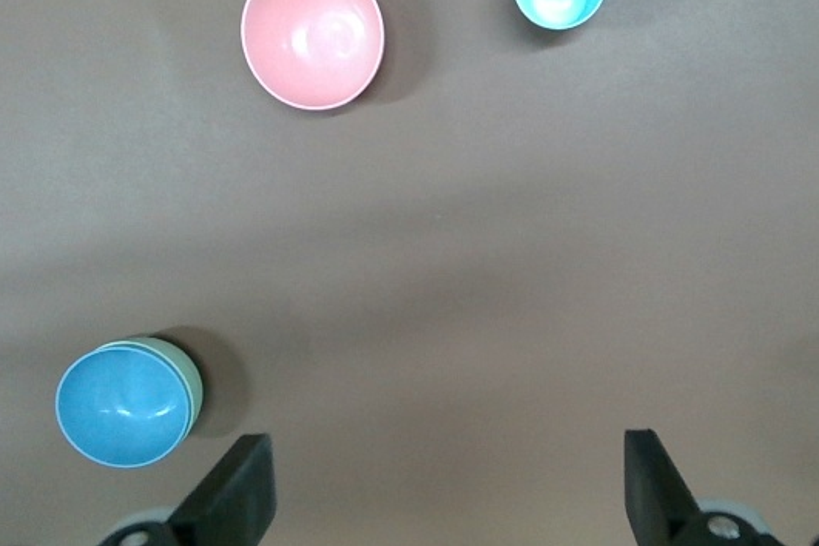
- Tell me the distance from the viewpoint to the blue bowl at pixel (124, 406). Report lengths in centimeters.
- roughly 66.4 centimeters
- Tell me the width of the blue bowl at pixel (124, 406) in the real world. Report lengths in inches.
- roughly 5.4 inches
